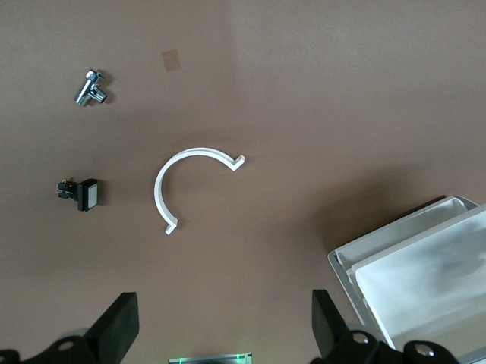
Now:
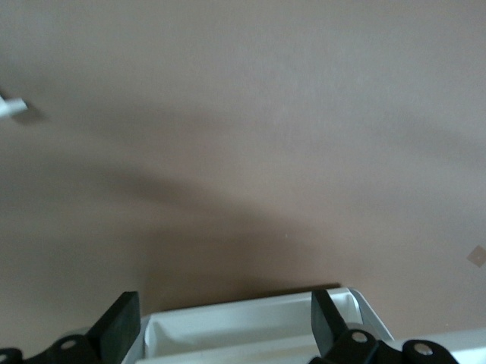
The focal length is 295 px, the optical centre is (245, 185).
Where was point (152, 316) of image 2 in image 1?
[335, 250]
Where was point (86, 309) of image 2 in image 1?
[295, 258]
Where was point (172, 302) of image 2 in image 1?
[343, 239]
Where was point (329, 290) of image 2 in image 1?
[438, 201]
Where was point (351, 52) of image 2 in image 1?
[413, 55]
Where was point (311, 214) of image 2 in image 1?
[414, 158]
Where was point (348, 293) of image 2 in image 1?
[453, 199]
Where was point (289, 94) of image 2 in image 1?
[382, 94]
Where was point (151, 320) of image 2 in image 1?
[336, 252]
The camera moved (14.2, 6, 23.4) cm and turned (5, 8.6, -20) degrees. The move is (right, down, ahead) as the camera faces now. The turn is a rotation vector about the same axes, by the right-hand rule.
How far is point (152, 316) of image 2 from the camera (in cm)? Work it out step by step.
Same point in image 1: (335, 250)
Lens distortion: small
Without the rotation = (335, 250) rotated by (-5, -8.6, 20) degrees = (259, 294)
Parallax in x = 259 − 152 = 107 px
Pixels from centre = 259 − 245 = 14 px
Depth = (focal length × move right − pixels from centre × move ahead) ÷ parallax = (295 × 14.2 − 14 × 23.4) ÷ 107 = (4189 − 327.6) ÷ 107 = 3861.4 ÷ 107 = 36.1 cm
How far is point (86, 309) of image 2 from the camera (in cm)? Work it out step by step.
Same point in image 1: (295, 258)
Lens distortion: small
Without the rotation = (295, 258) rotated by (-5, -8.6, 20) degrees = (219, 290)
Parallax in x = 219 − 86 = 133 px
Pixels from centre = 219 − 245 = -26 px
Depth = (focal length × move right − pixels from centre × move ahead) ÷ parallax = (295 × 14.2 − (-26) × 23.4) ÷ 133 = (4189 − (-608.4)) ÷ 133 = 4797.4 ÷ 133 = 36.1 cm
